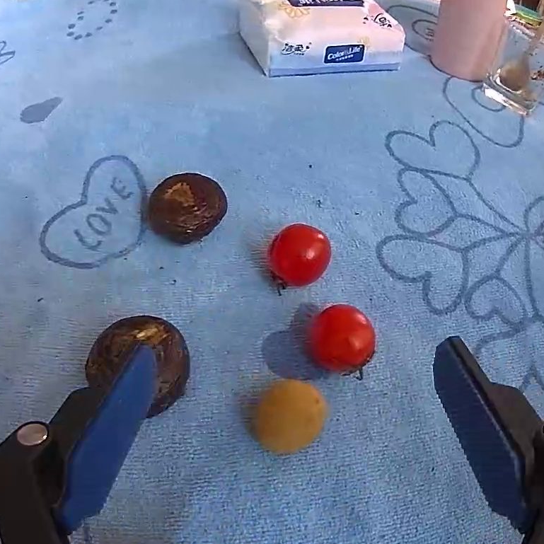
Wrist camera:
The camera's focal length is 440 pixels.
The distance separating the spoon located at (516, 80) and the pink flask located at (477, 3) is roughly 8.0 centimetres.
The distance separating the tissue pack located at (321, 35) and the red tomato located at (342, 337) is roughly 24.7 centimetres.
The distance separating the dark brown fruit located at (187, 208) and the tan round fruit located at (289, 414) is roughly 10.6 centimetres.
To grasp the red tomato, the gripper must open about 2.8 centimetres.
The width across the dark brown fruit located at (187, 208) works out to 3.8 centimetres.
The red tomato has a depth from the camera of 16.3 centimetres.
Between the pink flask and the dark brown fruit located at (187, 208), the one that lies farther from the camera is the pink flask.
